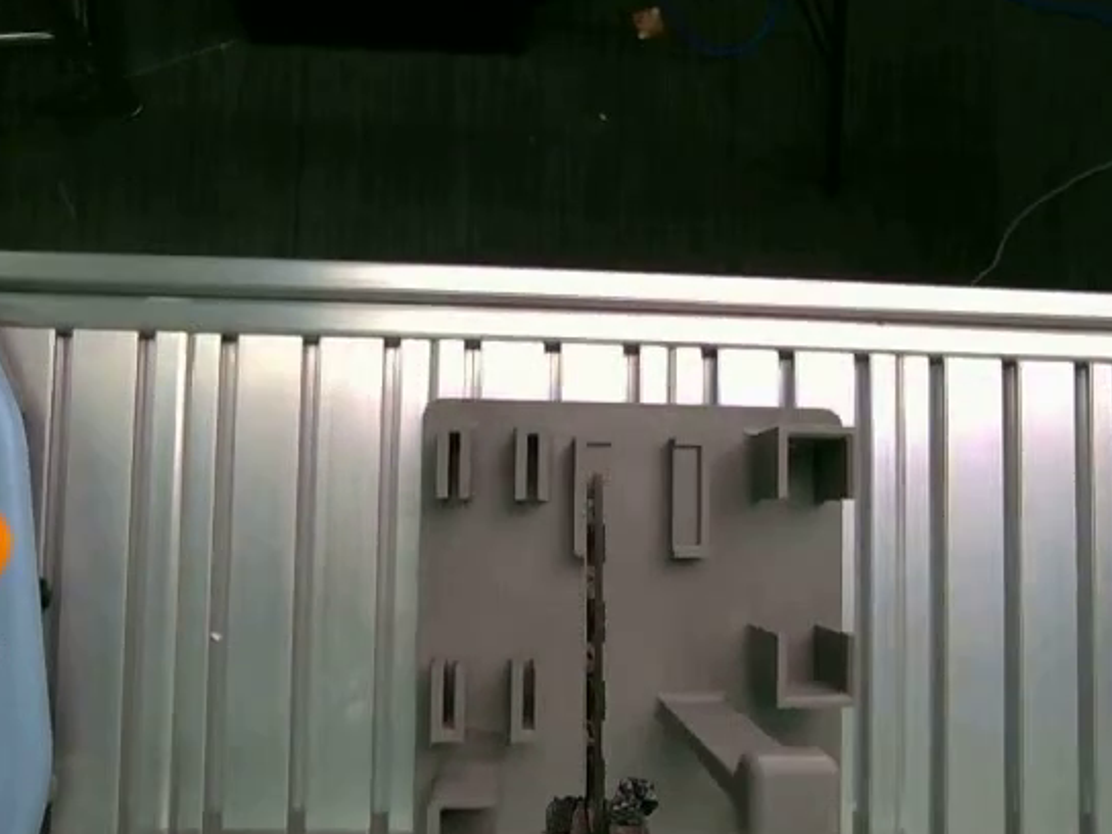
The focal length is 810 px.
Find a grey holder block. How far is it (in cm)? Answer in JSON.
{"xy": [802, 673], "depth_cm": 39.1}
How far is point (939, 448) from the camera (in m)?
0.41
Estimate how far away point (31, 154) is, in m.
1.18
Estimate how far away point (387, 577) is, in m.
0.39
